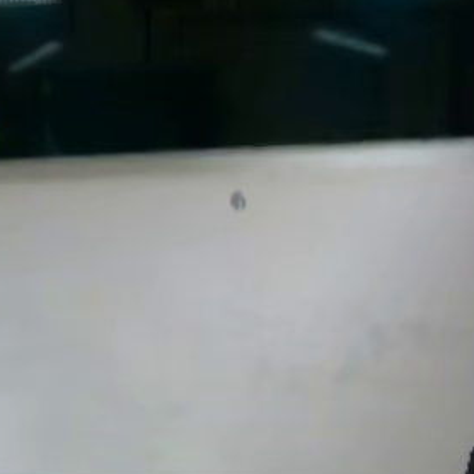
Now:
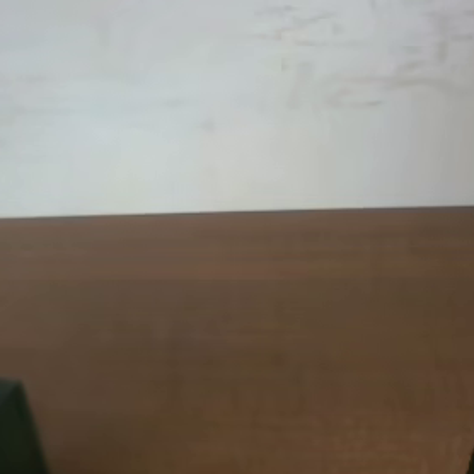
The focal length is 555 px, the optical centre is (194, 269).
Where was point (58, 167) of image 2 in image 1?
[35, 435]
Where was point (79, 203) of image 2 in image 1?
[50, 470]
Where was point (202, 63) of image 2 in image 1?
[174, 352]
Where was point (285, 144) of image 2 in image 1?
[247, 425]
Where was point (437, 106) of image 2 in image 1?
[379, 398]
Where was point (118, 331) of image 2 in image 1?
out of view
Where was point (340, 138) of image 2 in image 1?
[296, 422]
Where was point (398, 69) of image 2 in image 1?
[342, 366]
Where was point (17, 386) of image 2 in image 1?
out of view
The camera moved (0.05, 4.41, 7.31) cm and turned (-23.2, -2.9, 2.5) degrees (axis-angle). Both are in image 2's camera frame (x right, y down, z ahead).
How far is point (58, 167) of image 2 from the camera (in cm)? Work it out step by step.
Match in image 1: (35, 435)
Lens distortion: small
Corrected for the turn = (35, 435) rotated by (23.2, 2.9, -2.5) degrees = (73, 211)
Disparity in y = 211 - 167 = 44 px
Pixels from centre = 211 - 269 = -58 px
Depth = (focal length × move down - pixels from centre × move ahead) / disparity = (555 × 4.41 - (-58) × 7.31) / 44 = (2447.55 - (-423.98)) / 44 = 2871.53 / 44 = 65.3 cm
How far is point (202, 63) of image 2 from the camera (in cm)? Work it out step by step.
Match in image 1: (174, 352)
Lens distortion: small
Corrected for the turn = (174, 352) rotated by (23.2, 2.9, -2.5) degrees = (201, 124)
Disparity in y = 124 - 63 = 61 px
Pixels from centre = 124 - 269 = -145 px
Depth = (focal length × move down - pixels from centre × move ahead) / disparity = (555 × 4.41 - (-145) × 7.31) / 61 = (2447.55 - (-1059.95)) / 61 = 3507.5 / 61 = 57.5 cm
